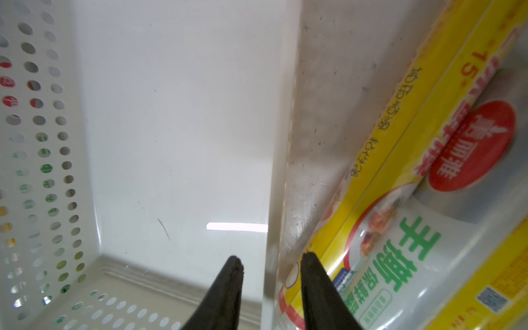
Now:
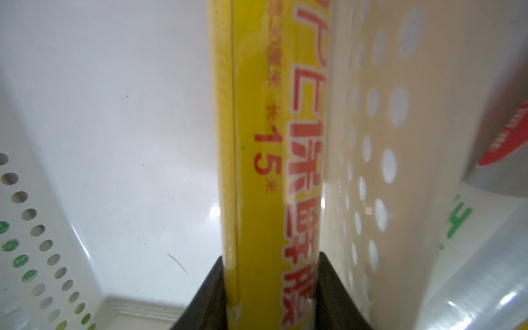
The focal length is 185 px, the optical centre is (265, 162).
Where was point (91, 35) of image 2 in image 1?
[130, 43]
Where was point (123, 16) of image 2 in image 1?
[153, 34]
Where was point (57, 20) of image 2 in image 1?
[112, 32]
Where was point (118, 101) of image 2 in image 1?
[138, 89]
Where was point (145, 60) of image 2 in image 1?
[162, 64]
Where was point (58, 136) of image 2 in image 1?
[92, 109]
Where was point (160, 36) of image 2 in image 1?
[174, 49]
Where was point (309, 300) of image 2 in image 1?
moved
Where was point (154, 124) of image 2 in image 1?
[160, 108]
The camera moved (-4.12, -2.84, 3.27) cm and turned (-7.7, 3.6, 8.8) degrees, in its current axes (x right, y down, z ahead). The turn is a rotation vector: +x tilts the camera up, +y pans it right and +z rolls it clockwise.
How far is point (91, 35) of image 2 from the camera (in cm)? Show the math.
Same point in image 1: (130, 43)
Lens distortion: small, but non-square pixels can throw off triangulation
Depth ≈ 11.5 cm
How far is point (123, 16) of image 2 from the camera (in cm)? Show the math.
Same point in image 1: (153, 34)
Lens distortion: small, but non-square pixels can throw off triangulation
Depth ≈ 11.0 cm
